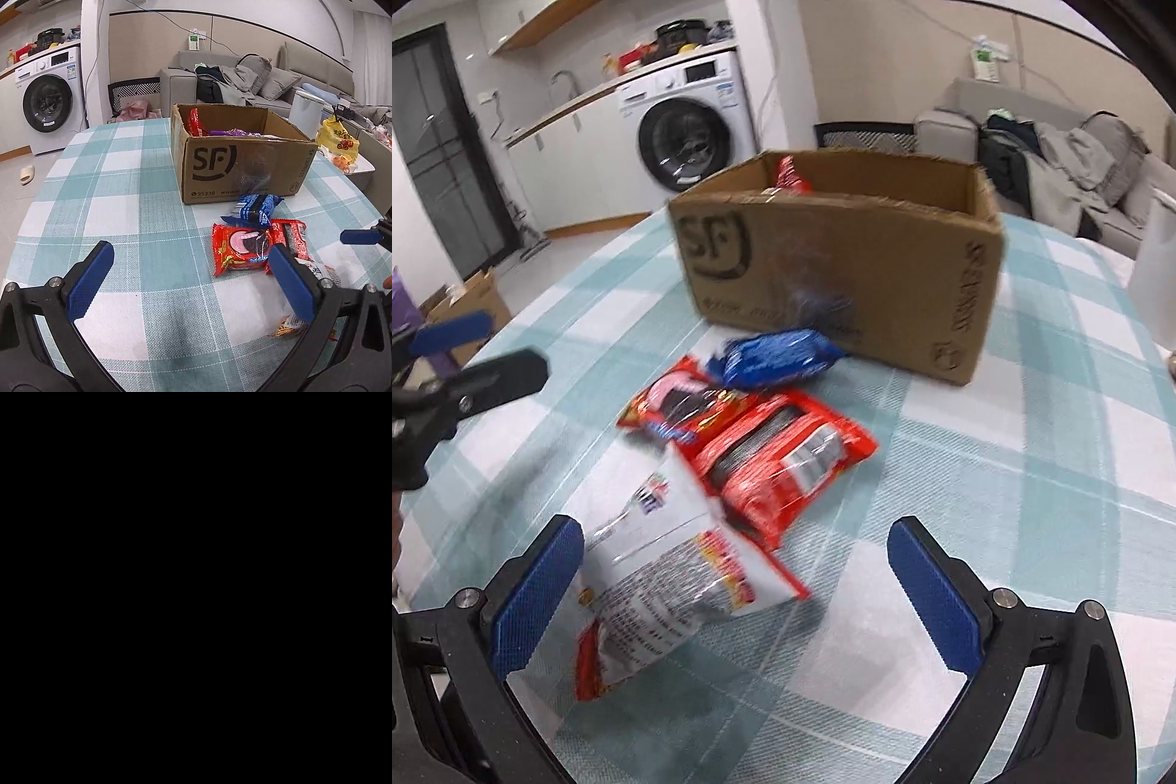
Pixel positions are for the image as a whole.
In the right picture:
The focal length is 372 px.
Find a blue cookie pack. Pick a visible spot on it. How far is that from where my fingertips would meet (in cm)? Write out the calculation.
Where the fingertips would meet: at (738, 519), depth ≈ 12.9 cm
Blue cookie pack: at (777, 360), depth ≈ 18.7 cm
Ahead = object depth - fingertip depth = 18.7 - 12.9 = 5.8 cm
Right of the fingertips ≈ 2.1 cm
Down from the fingertips ≈ -6.6 cm
Distance = √(ahead² + right² + down²) = √(5.8² + 2.1² + (-6.6)²) = 9.0 cm
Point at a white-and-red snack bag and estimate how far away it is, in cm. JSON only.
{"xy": [670, 579], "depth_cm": 11.2}
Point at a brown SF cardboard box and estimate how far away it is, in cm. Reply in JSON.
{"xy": [838, 265], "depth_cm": 17.7}
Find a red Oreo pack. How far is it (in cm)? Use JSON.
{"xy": [682, 409], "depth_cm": 18.9}
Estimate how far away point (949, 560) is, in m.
0.077
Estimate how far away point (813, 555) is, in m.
0.153
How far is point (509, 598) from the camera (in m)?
0.064
